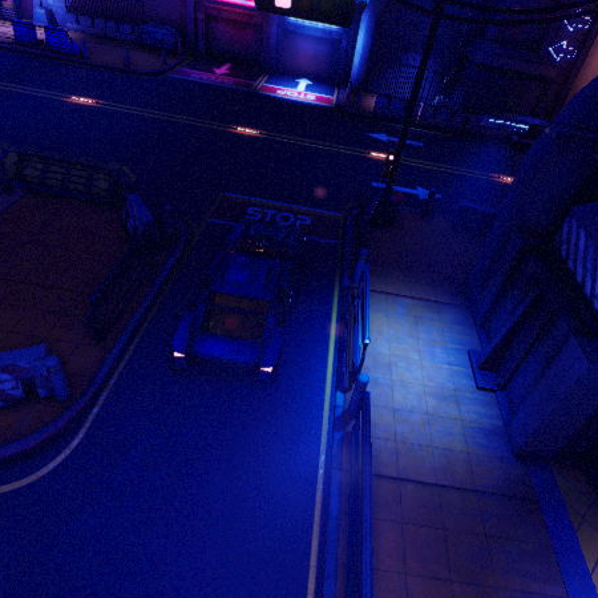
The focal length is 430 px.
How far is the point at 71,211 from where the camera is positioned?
12411 mm

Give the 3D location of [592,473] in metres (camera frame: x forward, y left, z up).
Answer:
(8.18, -5.61, -3.28)

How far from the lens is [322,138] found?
19.5 metres

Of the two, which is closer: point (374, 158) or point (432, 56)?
point (374, 158)

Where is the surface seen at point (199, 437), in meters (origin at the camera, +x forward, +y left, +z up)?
(8.20, 1.76, -2.45)

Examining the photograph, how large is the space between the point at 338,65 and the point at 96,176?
19.4m

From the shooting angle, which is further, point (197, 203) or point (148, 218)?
point (197, 203)

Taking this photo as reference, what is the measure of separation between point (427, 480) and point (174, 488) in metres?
4.33

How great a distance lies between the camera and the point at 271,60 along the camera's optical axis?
26.7 m

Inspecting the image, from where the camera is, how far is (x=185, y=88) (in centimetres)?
2213

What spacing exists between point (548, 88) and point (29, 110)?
25455 mm

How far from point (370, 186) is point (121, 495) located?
13.1m

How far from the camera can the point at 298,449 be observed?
8.23m

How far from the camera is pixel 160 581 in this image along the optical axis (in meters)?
6.63

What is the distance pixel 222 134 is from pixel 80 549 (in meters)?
15.8

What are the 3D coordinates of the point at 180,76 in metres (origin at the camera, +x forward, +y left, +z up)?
(23.52, 6.77, 12.82)

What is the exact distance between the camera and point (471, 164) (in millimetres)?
19612

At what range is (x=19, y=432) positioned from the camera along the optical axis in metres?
7.73

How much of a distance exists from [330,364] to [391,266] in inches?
162

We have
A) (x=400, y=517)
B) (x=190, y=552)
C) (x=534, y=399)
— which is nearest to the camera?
(x=190, y=552)

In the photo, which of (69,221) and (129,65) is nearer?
(69,221)

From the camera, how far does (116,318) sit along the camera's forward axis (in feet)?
31.6

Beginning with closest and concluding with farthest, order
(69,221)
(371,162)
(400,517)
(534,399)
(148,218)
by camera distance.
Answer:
(400,517), (534,399), (148,218), (69,221), (371,162)
